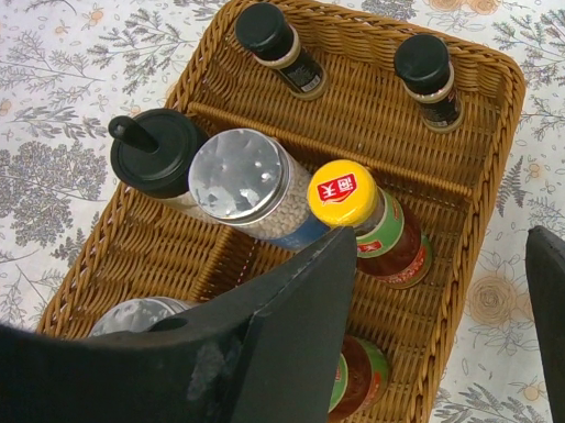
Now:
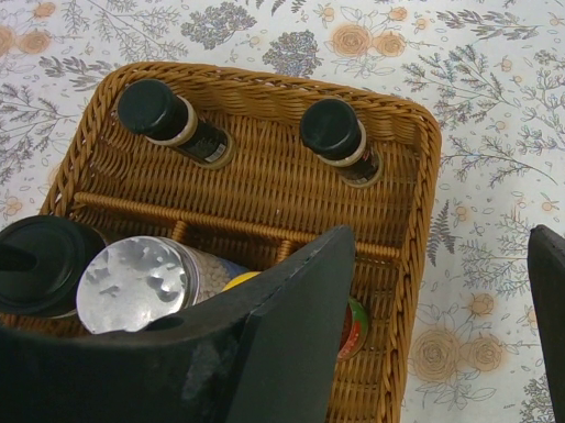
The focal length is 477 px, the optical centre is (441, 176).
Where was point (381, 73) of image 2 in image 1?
[472, 28]
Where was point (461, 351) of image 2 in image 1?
[517, 300]
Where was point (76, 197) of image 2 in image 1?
[190, 105]
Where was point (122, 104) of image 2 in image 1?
[239, 23]
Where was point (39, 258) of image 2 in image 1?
[159, 144]
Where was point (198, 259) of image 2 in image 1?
[291, 161]
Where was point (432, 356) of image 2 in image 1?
[488, 301]
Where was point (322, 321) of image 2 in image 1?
on the gripper
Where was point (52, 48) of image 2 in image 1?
out of view
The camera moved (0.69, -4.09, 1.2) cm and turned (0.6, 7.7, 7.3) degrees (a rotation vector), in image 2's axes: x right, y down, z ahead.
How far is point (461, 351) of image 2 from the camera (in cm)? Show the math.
Match in image 1: (517, 300)
Lens distortion: small
Without the rotation = (517, 300) rotated by (-0.6, -7.7, -7.3) degrees = (468, 297)
Shift in y = 297 - 351 = -54 px
Pixels from centre = 297 - 176 = 121 px
Depth = (focal length * move down - pixels from centre * move ahead) / shift = (477 * (-4.09) - 121 * 1.2) / (-54) = (-1950.93 - 145.2) / (-54) = -2096.13 / (-54) = 38.8 cm
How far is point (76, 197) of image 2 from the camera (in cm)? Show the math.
Match in image 1: (190, 105)
Lens distortion: small
Without the rotation = (190, 105) rotated by (-0.6, -7.7, -7.3) degrees = (94, 144)
Shift in y = 144 - 197 = -53 px
Pixels from centre = 144 - 176 = -32 px
Depth = (focal length * move down - pixels from centre * move ahead) / shift = (477 * (-4.09) - (-32) * 1.2) / (-53) = (-1950.93 - (-38.4)) / (-53) = -1912.53 / (-53) = 36.1 cm
